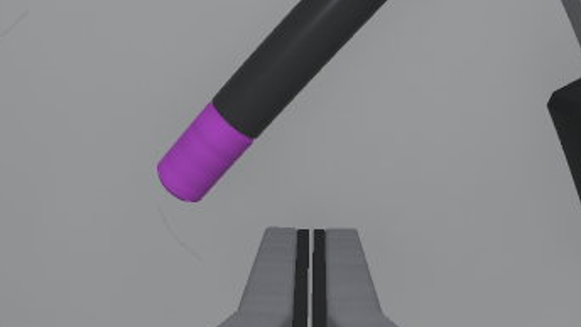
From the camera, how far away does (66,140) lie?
3.21 inches

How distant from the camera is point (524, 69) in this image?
6.8cm

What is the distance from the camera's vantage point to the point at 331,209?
78 millimetres

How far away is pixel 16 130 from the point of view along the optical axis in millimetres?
83

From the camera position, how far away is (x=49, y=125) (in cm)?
8.1

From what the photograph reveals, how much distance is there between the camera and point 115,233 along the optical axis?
8.5cm

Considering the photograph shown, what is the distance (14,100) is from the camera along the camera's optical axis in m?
0.081

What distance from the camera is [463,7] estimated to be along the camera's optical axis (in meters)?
0.067

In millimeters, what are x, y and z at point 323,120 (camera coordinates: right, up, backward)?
(5, 7, -75)

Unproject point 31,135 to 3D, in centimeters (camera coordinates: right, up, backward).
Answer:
(-4.8, 0.5, -8.2)

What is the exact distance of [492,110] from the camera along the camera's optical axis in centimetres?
7.1
